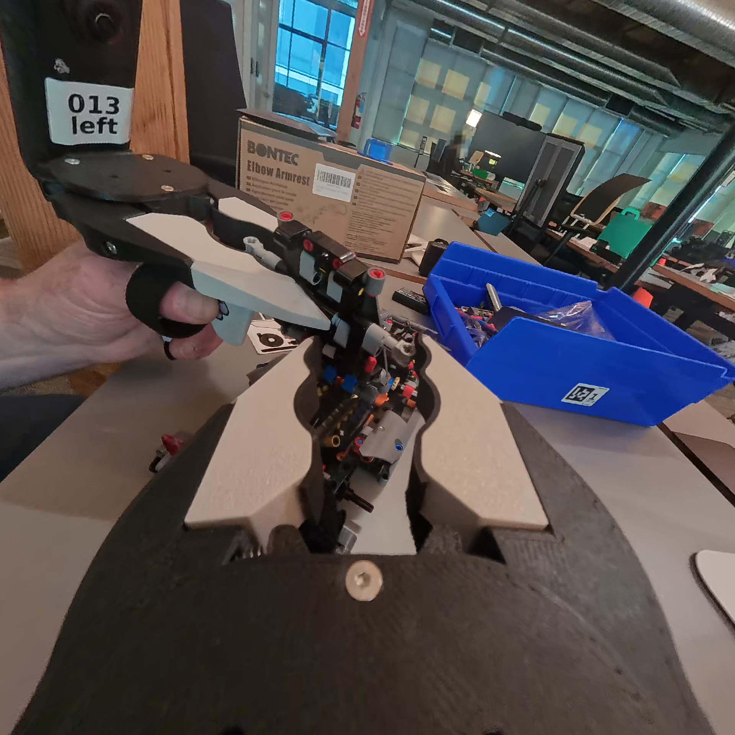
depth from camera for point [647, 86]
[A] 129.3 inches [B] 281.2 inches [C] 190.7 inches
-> [C] 190.7 inches
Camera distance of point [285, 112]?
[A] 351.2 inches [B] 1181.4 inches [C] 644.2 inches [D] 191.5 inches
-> [D] 191.5 inches
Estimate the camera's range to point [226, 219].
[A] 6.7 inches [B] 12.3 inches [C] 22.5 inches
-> [A] 6.7 inches
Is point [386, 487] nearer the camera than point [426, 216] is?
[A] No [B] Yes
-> [B] Yes
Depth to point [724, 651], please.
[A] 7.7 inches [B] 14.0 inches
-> [A] 7.7 inches
